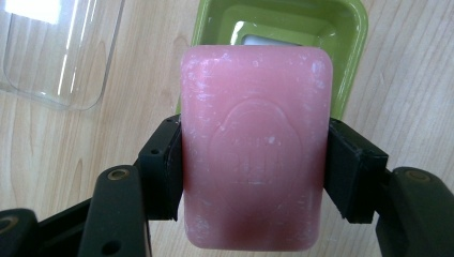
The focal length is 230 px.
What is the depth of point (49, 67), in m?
0.188
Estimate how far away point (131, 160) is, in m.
0.183
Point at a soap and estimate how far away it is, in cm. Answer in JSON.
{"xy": [256, 145], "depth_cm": 7.6}
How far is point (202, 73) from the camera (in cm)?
7.5
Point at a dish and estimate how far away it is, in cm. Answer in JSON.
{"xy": [343, 31], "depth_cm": 12.7}
